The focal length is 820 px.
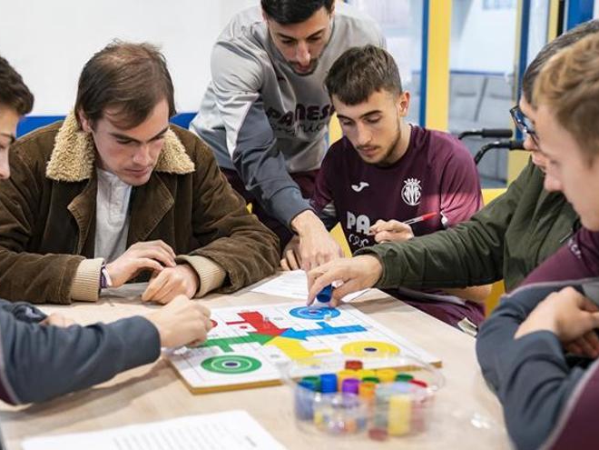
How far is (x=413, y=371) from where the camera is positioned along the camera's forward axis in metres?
1.23

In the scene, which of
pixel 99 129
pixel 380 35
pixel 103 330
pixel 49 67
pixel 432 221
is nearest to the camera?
pixel 103 330

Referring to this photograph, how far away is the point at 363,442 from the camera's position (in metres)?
1.05

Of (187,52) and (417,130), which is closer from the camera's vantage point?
(417,130)

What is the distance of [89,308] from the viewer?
1.70 m

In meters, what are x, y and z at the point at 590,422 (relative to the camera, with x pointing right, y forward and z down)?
(0.32, 0.93, 0.22)

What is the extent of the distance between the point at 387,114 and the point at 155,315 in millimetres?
1120

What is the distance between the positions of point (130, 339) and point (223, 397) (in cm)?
17

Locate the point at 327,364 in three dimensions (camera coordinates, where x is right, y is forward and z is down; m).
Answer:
(0.04, 1.23, 0.21)

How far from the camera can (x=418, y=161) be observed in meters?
2.29

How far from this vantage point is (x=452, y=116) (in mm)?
8798

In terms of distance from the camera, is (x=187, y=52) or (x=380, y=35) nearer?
(x=380, y=35)

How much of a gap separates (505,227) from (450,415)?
2.36 ft

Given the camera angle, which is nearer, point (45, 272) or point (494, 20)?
point (45, 272)

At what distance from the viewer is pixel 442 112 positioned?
4.75 meters

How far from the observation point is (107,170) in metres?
1.98

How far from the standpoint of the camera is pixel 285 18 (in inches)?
90.0

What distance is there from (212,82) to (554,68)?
1700mm

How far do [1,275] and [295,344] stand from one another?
70 centimetres

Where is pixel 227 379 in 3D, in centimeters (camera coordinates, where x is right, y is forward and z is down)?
(-11, 125, 23)

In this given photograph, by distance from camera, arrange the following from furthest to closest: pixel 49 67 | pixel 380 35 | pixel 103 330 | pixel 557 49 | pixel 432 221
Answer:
pixel 49 67 > pixel 380 35 > pixel 432 221 > pixel 557 49 > pixel 103 330

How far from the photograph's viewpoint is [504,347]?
114 centimetres

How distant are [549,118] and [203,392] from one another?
0.63 m
